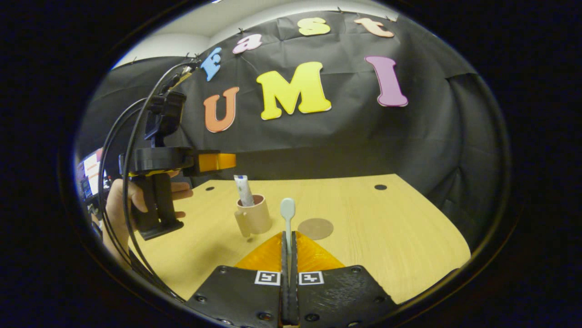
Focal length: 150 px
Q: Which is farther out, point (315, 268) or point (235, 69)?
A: Point (235, 69) is deeper.
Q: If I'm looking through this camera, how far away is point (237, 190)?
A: I'd estimate 24.8 inches.
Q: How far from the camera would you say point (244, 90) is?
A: 27.0 inches from the camera.
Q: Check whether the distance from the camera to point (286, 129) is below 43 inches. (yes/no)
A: yes
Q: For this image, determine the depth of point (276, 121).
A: 26.2 inches from the camera.
